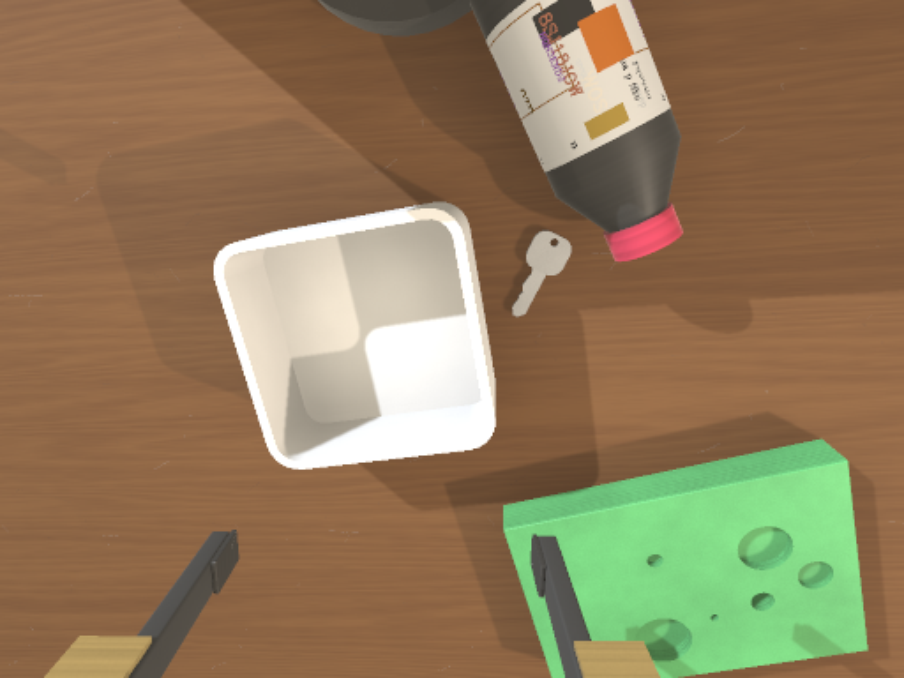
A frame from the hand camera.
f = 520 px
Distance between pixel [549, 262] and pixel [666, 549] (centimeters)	16.7
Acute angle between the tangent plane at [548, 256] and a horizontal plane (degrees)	1
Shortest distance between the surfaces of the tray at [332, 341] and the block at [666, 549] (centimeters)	6.4
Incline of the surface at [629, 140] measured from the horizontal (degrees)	7
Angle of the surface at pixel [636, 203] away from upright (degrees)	59
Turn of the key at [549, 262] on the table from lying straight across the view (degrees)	65
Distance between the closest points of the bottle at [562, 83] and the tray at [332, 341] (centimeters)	4.1
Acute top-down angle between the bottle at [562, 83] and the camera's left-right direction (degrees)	63
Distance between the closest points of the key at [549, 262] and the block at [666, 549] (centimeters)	10.9
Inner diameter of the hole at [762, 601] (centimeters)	1.2
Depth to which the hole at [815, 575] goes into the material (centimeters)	0.4
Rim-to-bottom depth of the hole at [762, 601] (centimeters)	0.7
